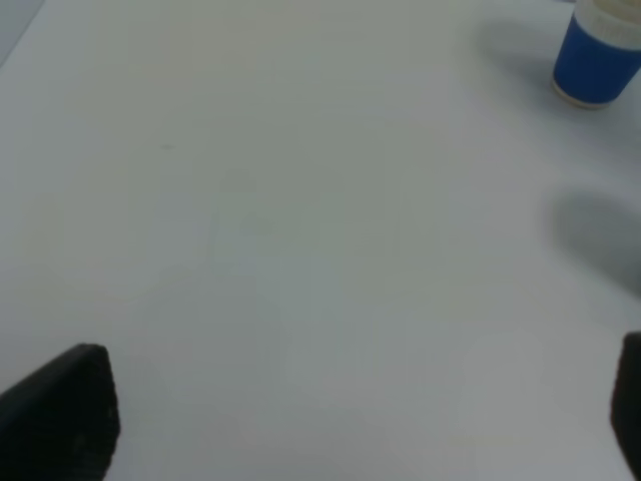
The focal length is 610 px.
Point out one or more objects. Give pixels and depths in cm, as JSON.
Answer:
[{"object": "blue-and-white cup", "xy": [596, 54], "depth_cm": 50.8}]

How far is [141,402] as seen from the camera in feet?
1.20

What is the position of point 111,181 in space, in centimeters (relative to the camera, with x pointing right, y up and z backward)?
(-16.3, 4.3, -48.1)

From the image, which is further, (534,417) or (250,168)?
(250,168)

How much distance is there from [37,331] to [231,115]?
0.24 metres

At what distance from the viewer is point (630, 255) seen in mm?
462

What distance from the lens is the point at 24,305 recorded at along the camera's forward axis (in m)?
0.40

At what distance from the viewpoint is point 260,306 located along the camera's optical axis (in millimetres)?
414

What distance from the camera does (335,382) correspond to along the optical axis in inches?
15.03

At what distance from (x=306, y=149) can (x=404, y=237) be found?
0.12 metres

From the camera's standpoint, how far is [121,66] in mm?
575

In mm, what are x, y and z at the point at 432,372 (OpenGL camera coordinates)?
(72, -86, -390)

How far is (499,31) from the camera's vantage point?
25.42 inches

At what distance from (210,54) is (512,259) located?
34.5 centimetres

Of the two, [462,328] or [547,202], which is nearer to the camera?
[462,328]

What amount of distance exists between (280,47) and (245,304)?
0.999ft

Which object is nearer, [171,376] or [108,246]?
[171,376]

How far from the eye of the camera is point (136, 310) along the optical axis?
0.41 meters
